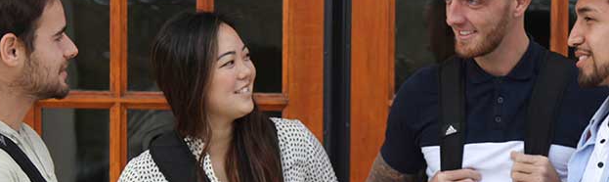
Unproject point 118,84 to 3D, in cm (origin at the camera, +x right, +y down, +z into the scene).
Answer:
(-63, -2, 356)

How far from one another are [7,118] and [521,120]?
1249 mm

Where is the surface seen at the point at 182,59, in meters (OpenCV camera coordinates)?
(-0.33, -0.08, 2.81)

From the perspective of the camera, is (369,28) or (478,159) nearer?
(478,159)

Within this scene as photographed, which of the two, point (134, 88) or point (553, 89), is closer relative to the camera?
point (553, 89)

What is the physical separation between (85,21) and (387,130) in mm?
1254

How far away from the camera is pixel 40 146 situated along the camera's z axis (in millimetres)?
2333

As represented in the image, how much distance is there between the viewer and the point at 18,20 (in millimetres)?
2067

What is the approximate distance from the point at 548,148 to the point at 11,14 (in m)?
1.31

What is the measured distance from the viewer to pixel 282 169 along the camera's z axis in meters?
2.84

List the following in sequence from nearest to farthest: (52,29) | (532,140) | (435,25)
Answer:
(52,29) → (532,140) → (435,25)

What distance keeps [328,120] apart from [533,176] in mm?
1153

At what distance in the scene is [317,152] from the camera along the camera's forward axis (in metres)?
2.94

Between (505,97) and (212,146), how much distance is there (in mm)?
811

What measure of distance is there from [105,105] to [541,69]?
158 centimetres

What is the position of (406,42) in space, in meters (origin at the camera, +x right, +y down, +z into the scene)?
(0.34, -0.16, 3.51)

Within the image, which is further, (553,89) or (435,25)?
(435,25)

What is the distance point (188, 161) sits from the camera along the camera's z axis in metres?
2.81

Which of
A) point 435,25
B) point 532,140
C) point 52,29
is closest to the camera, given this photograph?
point 52,29

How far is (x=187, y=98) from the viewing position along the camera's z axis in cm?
282

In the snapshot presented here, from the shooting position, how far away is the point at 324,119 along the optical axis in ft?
11.6

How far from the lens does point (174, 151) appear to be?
2.83 m

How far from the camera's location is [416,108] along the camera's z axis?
278cm
